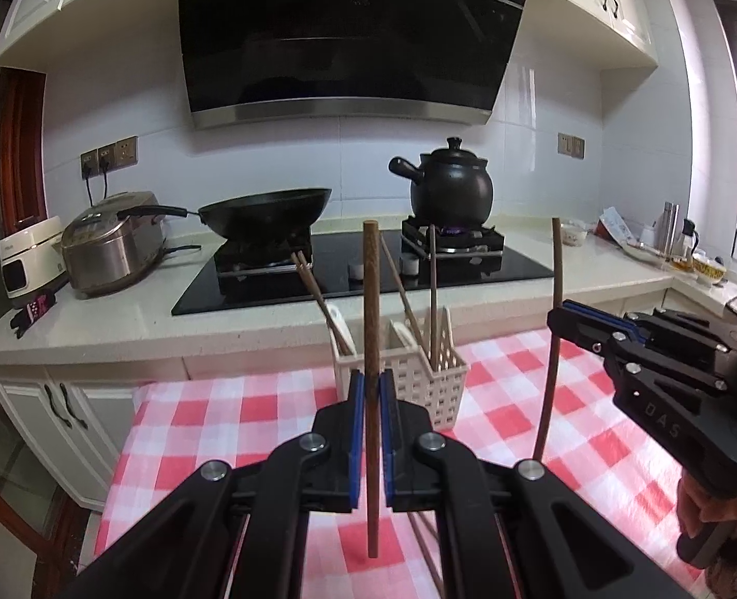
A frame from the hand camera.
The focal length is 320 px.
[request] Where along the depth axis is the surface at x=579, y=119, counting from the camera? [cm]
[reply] Approx. 100.4 cm.
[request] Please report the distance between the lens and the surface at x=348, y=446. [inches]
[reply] Approx. 3.1 in.
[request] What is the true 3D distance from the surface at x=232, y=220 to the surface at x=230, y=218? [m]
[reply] Approx. 0.007 m.
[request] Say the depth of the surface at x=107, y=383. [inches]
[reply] Approx. 17.9 in.
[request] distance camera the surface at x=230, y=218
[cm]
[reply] Approx. 57.0 cm.
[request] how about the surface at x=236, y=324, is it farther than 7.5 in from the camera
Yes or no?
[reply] Yes.
